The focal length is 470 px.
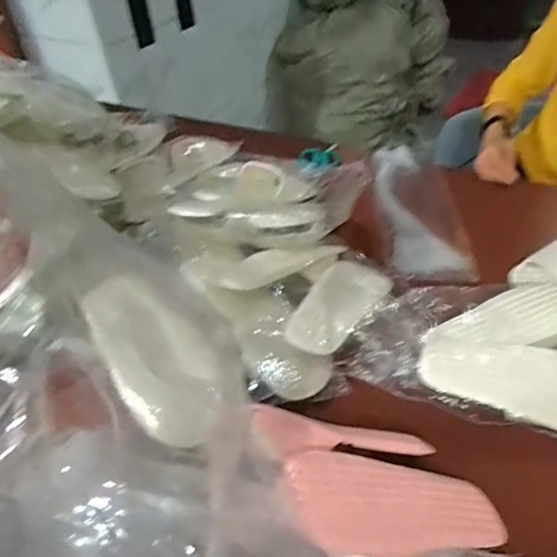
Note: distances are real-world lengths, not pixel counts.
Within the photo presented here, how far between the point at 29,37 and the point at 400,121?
1.770 metres

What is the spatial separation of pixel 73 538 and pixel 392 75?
258.0 cm

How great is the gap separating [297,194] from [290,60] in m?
1.766

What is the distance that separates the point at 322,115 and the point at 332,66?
0.235 metres

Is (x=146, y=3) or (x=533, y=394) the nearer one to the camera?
(x=533, y=394)

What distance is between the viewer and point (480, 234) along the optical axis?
843mm

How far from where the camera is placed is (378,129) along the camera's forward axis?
2.738 metres

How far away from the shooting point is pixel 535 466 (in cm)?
53.2

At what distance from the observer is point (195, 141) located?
1021 mm

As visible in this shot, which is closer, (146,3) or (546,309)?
(546,309)

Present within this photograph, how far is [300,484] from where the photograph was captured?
15.18 inches

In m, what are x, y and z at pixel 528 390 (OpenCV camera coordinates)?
(0.303, 0.136, 0.535)

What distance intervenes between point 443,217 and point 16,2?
1470mm

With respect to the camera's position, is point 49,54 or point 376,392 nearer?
point 376,392

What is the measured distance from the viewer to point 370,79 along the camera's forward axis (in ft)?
8.391

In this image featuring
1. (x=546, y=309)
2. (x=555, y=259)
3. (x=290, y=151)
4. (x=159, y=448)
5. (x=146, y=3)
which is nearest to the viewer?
(x=159, y=448)

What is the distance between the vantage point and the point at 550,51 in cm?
102.6

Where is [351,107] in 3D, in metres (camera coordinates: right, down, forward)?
(0.397, -0.881, 2.655)

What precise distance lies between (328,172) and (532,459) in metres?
0.639

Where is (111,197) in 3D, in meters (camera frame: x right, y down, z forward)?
(-0.247, -0.114, 0.765)

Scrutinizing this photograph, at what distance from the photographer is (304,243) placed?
29.55 inches

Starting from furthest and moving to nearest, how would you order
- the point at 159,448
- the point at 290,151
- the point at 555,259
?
1. the point at 290,151
2. the point at 555,259
3. the point at 159,448

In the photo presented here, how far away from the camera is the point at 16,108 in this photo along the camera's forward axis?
2.545 ft
